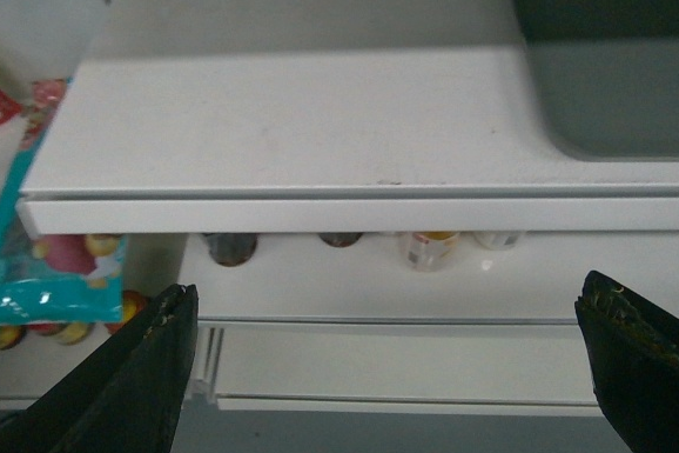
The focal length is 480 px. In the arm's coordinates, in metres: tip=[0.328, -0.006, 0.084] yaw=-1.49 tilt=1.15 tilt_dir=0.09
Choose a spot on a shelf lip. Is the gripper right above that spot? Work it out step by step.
Shelf lip: at (307, 215)
Where the gripper would land: (380, 426)
Gap right in the image ≈ -0.039 m
Gap up in the image ≈ 0.127 m
Image right, in the arm's axes = (cos(yaw), sin(yaw)) = (cos(-1.49), sin(-1.49)) = (0.081, -0.997)
Image up, in the arm's axes = (-sin(yaw), cos(yaw)) = (0.997, 0.081)
Move = gap right × image right + gap up × image up = -0.039 × (0.081, -0.997) + 0.127 × (0.997, 0.081) = (0.123, 0.049) m
New position = tip + move = (0.328, -0.006) + (0.123, 0.049) = (0.451, 0.043) m
Length of the move = √(0.123² + 0.049²) = 0.132 m
Lined up (within 0.02 m)? 0.132 ≥ 0.02, so no
